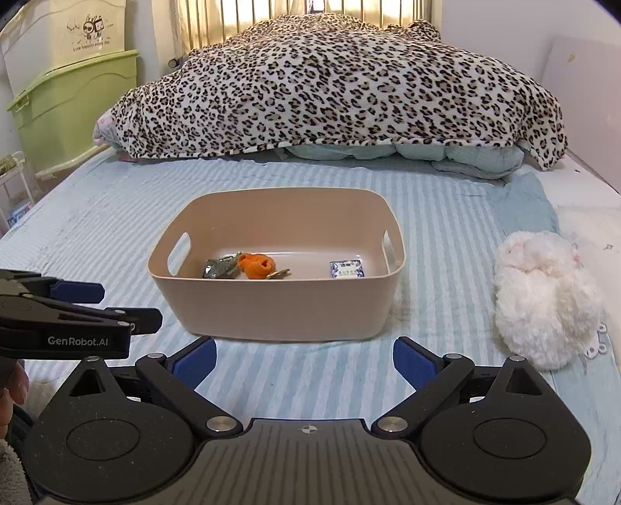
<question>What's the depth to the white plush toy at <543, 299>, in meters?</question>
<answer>Approximately 0.272 m.</answer>
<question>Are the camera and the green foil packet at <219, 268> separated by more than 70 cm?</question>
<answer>No</answer>
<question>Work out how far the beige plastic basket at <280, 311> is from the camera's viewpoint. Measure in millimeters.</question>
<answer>It's roughly 303 mm from the lens.</answer>
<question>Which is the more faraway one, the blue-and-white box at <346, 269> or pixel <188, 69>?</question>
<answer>That would be pixel <188, 69>.</answer>
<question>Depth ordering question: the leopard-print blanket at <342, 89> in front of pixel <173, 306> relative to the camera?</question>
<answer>No</answer>
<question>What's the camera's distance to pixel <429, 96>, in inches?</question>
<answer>It's about 22.0 in away.</answer>
